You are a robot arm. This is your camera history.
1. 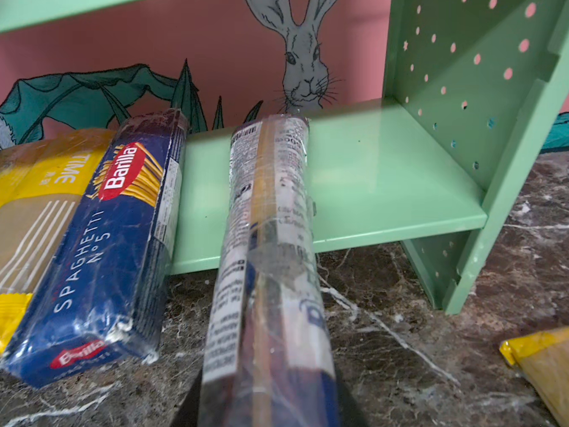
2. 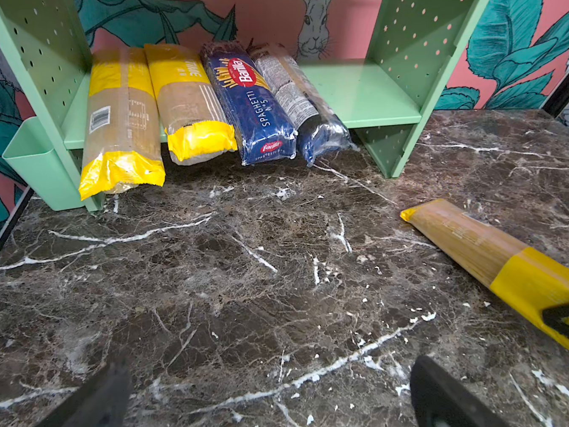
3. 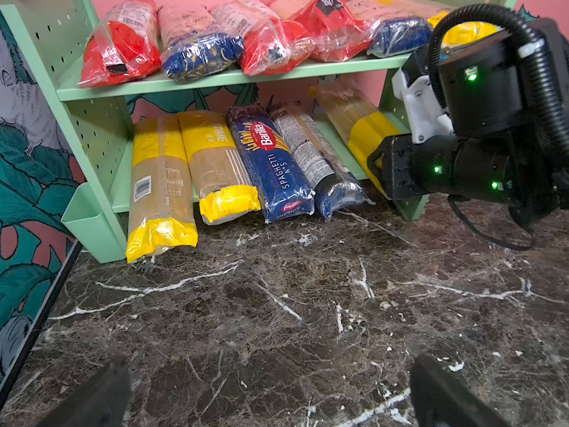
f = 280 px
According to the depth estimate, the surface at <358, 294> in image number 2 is 0.375 m from the camera.
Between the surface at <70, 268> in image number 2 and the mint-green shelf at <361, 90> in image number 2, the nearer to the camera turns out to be the surface at <70, 268> in image number 2.
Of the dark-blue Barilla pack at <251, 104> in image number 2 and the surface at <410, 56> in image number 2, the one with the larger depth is the surface at <410, 56> in image number 2.
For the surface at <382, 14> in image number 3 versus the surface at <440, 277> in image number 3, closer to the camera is the surface at <382, 14> in image number 3.
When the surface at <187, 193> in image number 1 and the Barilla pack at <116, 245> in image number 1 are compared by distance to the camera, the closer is the Barilla pack at <116, 245> in image number 1.
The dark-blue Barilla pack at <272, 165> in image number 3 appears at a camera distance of 0.377 m.
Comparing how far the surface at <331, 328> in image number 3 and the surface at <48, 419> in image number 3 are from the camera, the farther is the surface at <331, 328> in image number 3.
